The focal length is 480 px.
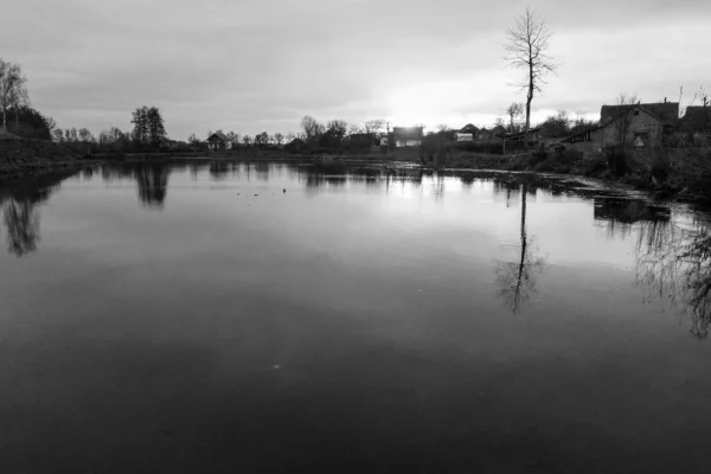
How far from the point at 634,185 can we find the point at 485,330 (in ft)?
78.8

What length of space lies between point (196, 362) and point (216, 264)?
4.75m

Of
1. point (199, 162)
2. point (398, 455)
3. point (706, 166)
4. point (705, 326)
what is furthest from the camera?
point (199, 162)

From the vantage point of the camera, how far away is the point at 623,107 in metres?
44.6

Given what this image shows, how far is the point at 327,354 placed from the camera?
605 cm

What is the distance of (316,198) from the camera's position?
23.8 meters

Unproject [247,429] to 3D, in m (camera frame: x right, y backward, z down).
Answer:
(-1.02, -4.48, 1.80)

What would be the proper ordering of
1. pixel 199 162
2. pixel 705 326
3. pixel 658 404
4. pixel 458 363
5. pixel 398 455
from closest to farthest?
pixel 398 455 → pixel 658 404 → pixel 458 363 → pixel 705 326 → pixel 199 162

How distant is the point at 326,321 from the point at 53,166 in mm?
57889

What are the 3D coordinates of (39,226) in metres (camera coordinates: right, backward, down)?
(-9.86, -14.95, -0.31)

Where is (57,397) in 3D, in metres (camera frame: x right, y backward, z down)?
(-3.13, -5.03, 1.69)

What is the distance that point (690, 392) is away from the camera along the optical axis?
5156mm

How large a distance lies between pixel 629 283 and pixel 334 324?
231 inches

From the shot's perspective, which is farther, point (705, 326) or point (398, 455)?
point (705, 326)

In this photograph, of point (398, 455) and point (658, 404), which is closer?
point (398, 455)

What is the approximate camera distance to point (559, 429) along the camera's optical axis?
4.50m

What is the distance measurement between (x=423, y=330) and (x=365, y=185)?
2530cm

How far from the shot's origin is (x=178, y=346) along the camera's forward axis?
626 centimetres

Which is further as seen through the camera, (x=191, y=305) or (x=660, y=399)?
(x=191, y=305)

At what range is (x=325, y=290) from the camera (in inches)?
342

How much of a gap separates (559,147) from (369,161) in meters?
37.7

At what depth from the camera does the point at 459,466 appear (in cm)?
399

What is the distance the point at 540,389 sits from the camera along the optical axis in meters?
5.21
